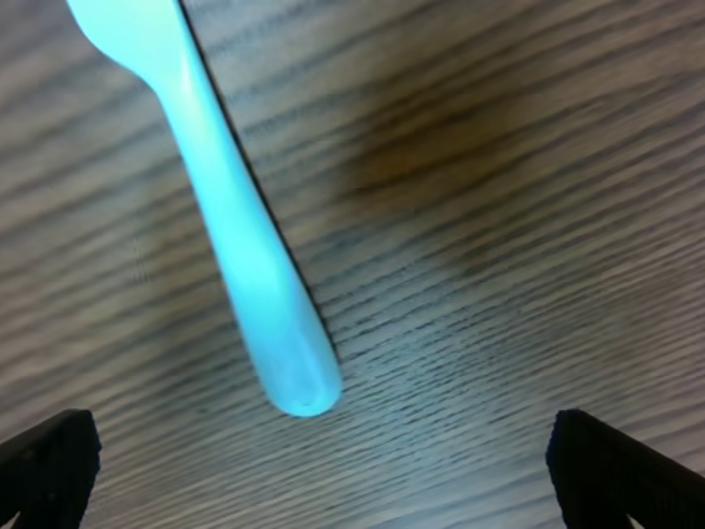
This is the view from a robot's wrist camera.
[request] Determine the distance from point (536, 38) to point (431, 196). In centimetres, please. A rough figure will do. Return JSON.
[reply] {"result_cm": 4}
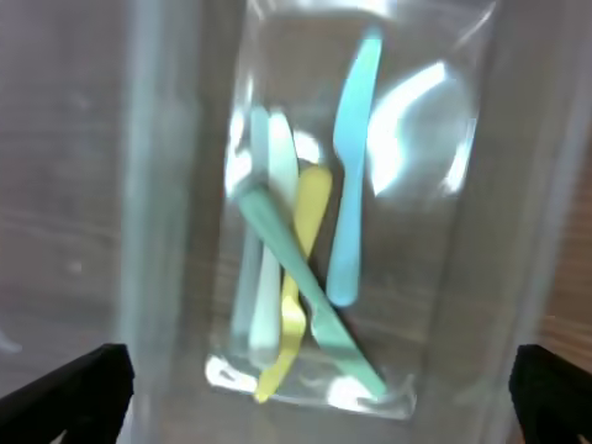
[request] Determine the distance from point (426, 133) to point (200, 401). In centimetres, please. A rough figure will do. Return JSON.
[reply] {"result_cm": 26}
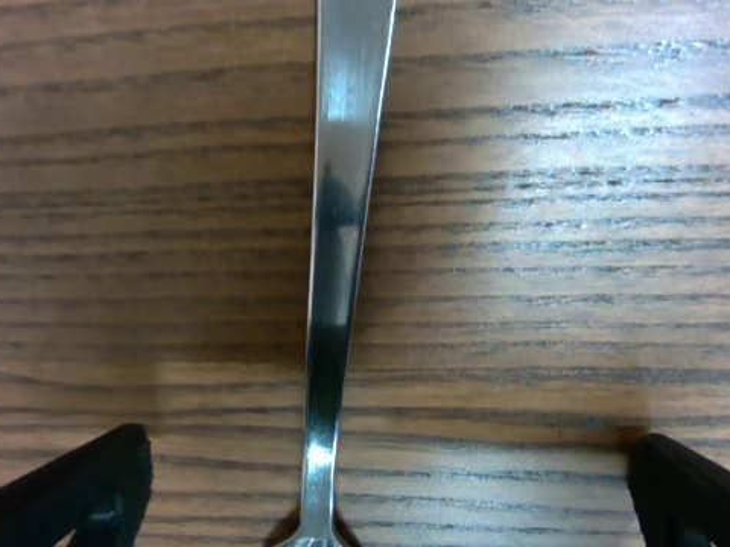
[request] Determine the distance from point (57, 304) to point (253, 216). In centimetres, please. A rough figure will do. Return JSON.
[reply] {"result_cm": 5}
